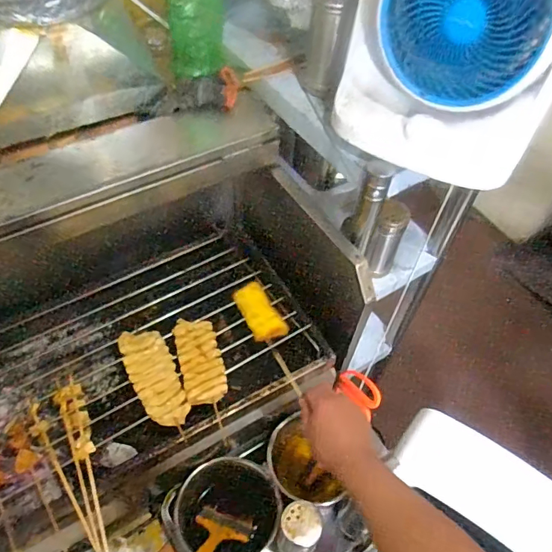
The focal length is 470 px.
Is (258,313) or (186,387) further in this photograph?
(258,313)

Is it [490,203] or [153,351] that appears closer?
[153,351]

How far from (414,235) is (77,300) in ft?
2.161

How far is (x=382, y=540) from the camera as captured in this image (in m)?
0.461

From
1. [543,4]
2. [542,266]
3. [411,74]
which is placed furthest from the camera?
[542,266]

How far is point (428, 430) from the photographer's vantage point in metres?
0.968

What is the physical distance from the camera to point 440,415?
0.977 m

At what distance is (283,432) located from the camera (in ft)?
2.666

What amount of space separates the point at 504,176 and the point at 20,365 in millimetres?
816

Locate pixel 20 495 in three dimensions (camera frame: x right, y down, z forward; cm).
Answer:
(-36.1, 31.5, 64.9)

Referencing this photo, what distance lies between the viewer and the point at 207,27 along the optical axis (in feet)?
2.409

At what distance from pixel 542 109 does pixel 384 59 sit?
19.7cm

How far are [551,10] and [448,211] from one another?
43.7cm

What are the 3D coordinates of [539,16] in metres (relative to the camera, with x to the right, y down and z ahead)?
(0.266, -0.256, 0.499)

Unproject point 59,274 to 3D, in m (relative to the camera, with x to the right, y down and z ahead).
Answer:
(-0.376, 0.004, 0.840)

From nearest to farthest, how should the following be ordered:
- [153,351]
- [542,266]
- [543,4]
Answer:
1. [543,4]
2. [153,351]
3. [542,266]

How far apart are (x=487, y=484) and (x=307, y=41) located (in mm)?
883

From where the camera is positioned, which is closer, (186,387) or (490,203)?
(186,387)

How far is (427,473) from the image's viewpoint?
92.1 cm

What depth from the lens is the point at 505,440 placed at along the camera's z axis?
89.73 inches

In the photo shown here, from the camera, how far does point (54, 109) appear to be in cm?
73.5

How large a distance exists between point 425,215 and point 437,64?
1.287 feet

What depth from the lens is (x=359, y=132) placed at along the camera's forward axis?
0.650 meters
